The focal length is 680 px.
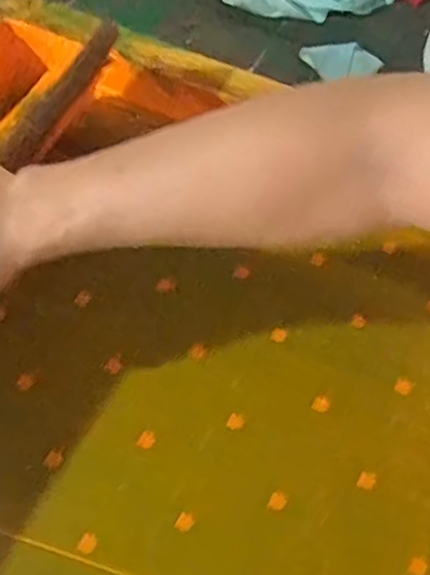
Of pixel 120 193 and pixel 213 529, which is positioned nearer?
pixel 120 193

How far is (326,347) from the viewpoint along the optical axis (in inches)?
20.14

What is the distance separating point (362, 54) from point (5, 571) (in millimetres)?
539

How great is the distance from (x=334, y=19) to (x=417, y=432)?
431 millimetres

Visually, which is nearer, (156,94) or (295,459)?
(295,459)

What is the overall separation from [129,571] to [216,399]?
0.129 meters

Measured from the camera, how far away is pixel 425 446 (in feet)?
1.549

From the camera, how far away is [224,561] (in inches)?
17.39

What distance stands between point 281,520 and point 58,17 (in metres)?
0.483

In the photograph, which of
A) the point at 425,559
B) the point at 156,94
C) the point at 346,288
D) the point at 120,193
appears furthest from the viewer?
the point at 156,94

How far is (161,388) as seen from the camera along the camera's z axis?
50.7cm

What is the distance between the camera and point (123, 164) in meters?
0.385

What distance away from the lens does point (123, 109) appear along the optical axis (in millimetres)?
644

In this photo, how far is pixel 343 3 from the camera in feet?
2.225

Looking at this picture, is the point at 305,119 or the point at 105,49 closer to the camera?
the point at 305,119

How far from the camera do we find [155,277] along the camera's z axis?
1.785ft

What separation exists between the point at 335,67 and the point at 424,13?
127mm

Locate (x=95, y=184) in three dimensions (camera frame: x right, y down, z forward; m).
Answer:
(-0.066, -0.058, 0.392)

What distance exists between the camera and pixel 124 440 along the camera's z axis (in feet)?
1.596

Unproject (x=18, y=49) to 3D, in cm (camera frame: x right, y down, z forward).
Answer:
(-17.8, -21.8, 64.9)

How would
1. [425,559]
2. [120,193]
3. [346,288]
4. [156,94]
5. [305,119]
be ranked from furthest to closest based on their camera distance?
[156,94] > [346,288] > [425,559] > [120,193] > [305,119]

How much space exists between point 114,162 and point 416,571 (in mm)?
323

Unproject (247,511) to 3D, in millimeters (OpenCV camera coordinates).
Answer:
(23, 152, 458)
